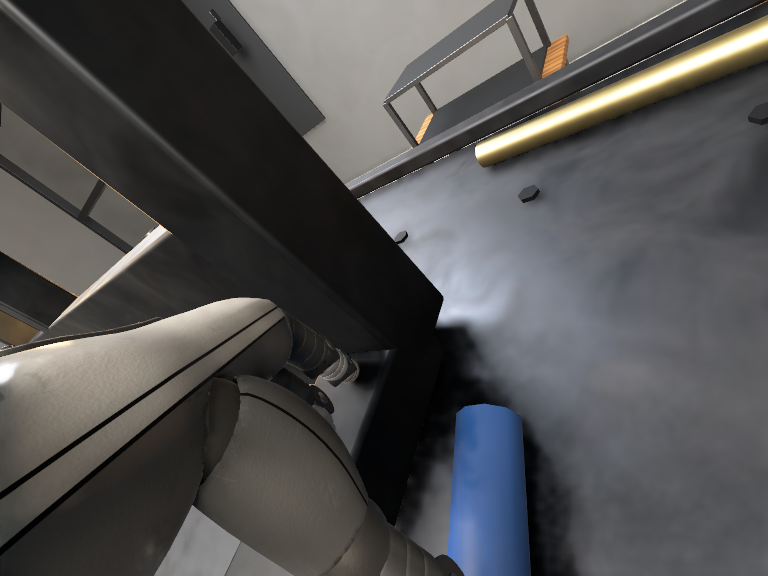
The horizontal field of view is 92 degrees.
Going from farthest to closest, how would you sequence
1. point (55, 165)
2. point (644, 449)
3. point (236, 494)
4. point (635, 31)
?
point (55, 165) → point (635, 31) → point (644, 449) → point (236, 494)

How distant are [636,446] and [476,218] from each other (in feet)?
0.68

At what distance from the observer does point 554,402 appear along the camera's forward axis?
0.17 metres

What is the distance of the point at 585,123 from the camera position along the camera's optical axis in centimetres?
28.4

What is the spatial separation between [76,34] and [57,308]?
23.33 inches

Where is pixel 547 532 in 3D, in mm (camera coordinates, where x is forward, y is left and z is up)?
(145, -63, -95)

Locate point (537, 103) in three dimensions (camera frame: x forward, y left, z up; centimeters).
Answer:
(35.6, -14.6, 17.6)

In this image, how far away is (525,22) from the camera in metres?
2.25

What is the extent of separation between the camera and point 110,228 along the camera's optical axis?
129.38 inches

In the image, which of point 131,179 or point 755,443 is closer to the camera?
point 755,443

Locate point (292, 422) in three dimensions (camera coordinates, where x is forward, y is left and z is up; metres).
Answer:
(0.081, 0.020, -0.029)

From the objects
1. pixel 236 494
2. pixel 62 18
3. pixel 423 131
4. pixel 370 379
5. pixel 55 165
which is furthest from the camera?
pixel 55 165

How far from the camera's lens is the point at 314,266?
177 millimetres

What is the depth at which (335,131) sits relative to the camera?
332.8 cm

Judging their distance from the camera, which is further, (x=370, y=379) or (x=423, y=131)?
(x=423, y=131)

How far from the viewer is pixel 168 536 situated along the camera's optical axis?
61mm

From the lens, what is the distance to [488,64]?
8.192 feet

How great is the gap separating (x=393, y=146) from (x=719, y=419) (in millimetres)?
3367

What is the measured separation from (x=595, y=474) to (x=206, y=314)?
0.15 meters

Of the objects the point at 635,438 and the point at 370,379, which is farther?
the point at 370,379

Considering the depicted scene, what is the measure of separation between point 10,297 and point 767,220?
78.1 centimetres

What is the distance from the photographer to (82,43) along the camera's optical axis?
123 mm

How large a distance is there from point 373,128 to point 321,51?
0.68 metres
